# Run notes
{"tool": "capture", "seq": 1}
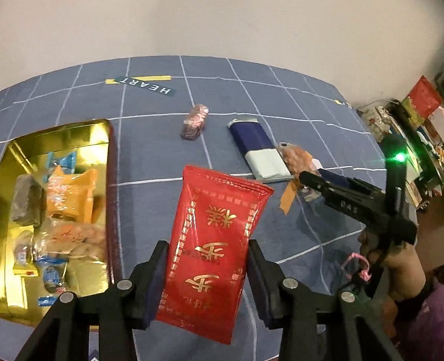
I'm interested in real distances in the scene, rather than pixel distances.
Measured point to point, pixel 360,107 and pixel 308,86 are 446 mm apart.
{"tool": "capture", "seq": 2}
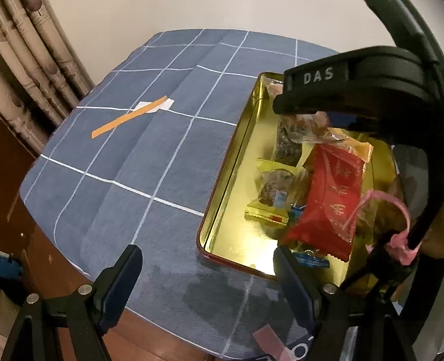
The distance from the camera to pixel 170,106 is 276 mm.
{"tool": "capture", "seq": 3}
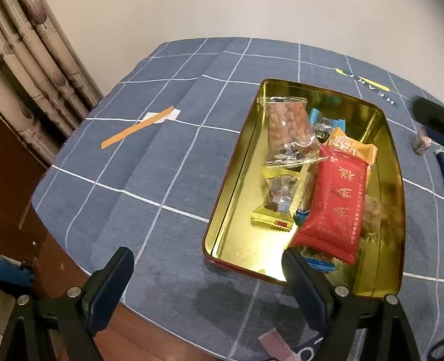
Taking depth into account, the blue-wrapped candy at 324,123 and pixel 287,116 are 67 mm apart.
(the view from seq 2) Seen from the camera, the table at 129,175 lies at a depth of 224 mm.
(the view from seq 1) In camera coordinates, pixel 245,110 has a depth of 362 mm.
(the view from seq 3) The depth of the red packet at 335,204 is 154 mm.
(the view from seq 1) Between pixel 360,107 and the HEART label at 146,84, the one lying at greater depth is pixel 360,107.
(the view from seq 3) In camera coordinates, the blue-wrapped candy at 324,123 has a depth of 222 mm.
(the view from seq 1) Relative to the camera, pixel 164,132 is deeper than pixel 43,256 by 147 mm.
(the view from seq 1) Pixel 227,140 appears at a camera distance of 308 mm.
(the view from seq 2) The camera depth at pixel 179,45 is 408 mm.
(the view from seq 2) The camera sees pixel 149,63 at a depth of 373 mm.
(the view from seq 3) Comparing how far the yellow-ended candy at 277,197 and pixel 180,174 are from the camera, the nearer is the yellow-ended candy at 277,197.
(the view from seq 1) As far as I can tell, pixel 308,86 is 514 mm from the camera.
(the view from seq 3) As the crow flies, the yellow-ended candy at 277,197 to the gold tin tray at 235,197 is 47 mm.
